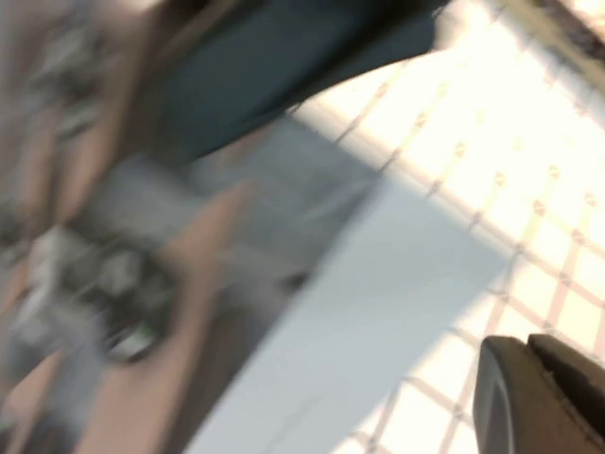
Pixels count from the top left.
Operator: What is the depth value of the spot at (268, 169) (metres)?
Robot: about 0.396m
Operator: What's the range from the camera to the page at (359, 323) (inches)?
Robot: about 14.4in
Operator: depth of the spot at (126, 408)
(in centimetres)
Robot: about 29.4cm
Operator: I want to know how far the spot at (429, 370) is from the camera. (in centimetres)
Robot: about 36.6cm
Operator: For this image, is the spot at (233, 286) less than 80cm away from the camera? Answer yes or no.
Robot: yes
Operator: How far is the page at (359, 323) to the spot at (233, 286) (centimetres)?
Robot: about 8.4cm
